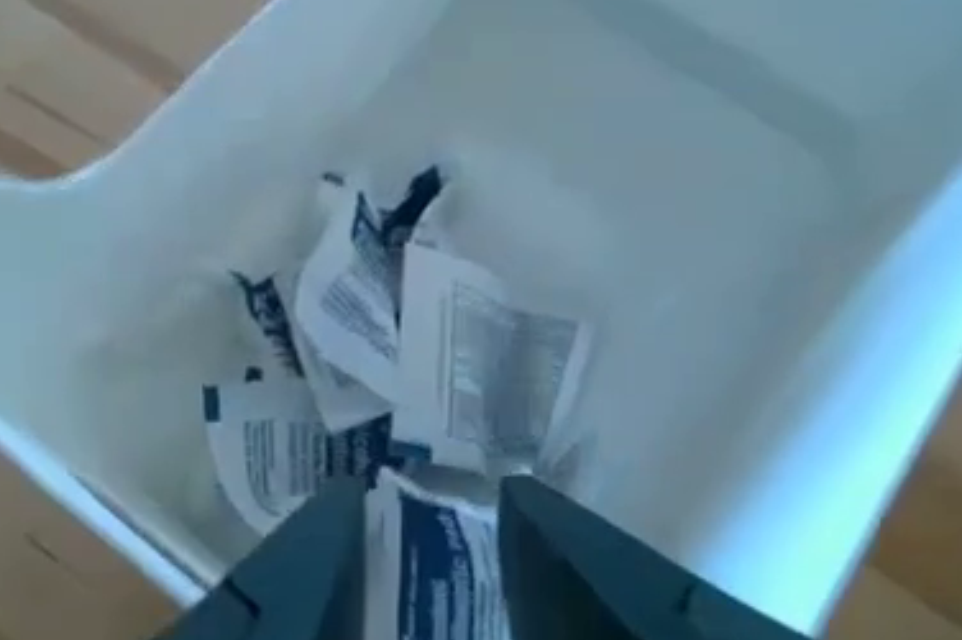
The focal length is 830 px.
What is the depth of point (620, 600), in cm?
7.1
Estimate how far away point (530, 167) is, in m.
0.212
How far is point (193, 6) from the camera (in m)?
0.236
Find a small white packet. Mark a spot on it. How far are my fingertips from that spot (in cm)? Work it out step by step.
Where the fingertips would meet: at (445, 506), depth: about 10.9 cm
Small white packet: at (277, 451), depth: about 18.2 cm
Forward = object depth - fingertip depth = 18.2 - 10.9 = 7.3 cm
Right of the fingertips: about -3.0 cm
Down from the fingertips: about 0.0 cm
Total distance = sqrt(forward^2 + right^2 + down^2) = sqrt(7.3^2 + (-3.0)^2 + 0.0^2) = 7.9 cm
